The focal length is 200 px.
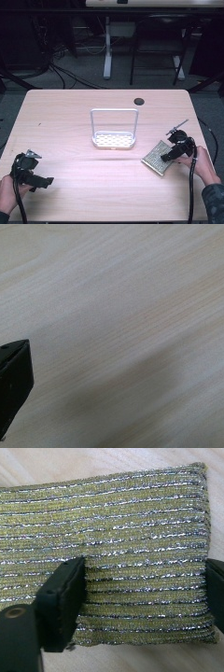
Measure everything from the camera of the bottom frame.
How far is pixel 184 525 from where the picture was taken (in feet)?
0.342

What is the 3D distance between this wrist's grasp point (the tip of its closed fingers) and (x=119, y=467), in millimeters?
63

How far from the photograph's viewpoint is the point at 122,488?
0.102 m

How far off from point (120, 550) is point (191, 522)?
4.2cm

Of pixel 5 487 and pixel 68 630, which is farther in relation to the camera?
pixel 5 487

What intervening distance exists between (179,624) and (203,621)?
0.41 inches

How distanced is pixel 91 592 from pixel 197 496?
2.92 inches

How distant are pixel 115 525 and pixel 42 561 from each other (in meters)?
0.039

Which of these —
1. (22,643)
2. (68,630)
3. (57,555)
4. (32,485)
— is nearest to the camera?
(22,643)

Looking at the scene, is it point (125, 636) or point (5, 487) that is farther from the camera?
point (5, 487)

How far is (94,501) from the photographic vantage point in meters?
0.099

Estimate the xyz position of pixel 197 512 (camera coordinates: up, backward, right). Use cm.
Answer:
(2.5, -10.4, 4.5)

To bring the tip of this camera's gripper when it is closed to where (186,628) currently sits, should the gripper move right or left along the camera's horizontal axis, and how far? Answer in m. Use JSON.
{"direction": "right", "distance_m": 0.018}

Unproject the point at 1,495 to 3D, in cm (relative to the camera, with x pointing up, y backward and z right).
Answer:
(3.9, -12.4, -6.5)

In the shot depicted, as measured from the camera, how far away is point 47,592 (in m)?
0.068

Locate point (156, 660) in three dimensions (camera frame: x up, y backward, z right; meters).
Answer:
(-0.053, -0.106, 0.024)

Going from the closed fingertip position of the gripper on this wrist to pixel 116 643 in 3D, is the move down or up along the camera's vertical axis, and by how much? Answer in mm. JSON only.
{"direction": "down", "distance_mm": 35}

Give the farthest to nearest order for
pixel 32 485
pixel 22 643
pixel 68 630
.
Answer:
pixel 32 485 → pixel 68 630 → pixel 22 643

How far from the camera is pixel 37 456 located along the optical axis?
0.411ft

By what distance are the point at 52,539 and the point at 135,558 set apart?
0.041m

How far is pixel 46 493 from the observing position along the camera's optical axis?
0.120 m

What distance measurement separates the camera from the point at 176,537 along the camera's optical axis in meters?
0.091

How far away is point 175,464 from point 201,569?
0.208 feet

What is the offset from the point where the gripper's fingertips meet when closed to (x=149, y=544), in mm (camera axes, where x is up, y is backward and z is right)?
(16, 20, 1)

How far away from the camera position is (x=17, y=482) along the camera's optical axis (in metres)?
0.126

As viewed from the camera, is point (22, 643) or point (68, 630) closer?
point (22, 643)

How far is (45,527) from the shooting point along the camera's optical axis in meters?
0.109
